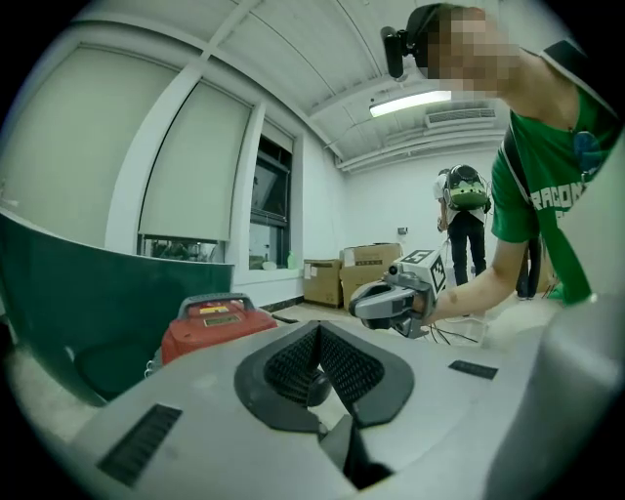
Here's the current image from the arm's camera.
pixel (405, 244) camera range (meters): 2.4
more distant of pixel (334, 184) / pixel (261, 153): pixel (334, 184)
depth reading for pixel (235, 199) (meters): 1.3
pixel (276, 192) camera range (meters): 2.0
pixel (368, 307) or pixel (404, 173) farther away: pixel (404, 173)
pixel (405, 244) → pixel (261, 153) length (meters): 2.7
